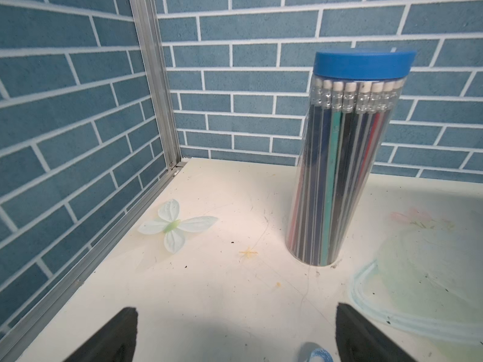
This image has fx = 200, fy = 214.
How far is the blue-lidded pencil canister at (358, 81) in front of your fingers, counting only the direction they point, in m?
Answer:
0.096
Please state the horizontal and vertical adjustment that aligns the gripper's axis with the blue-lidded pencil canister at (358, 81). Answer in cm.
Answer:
right by 8.5 / up by 8.8
